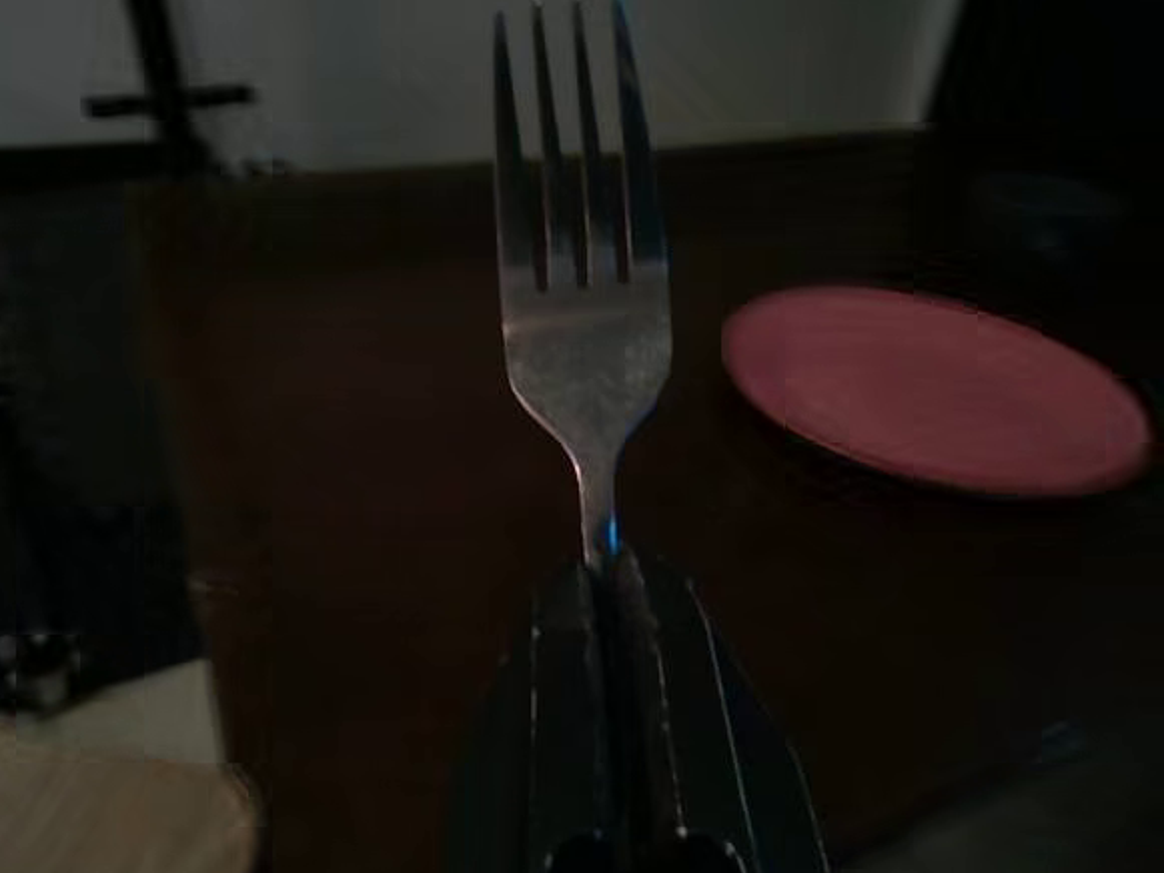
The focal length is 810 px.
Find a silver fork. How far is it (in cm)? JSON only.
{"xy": [579, 255], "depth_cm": 12.3}
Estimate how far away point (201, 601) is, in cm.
26.7
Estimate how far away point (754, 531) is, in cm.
30.6
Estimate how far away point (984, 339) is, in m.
0.444
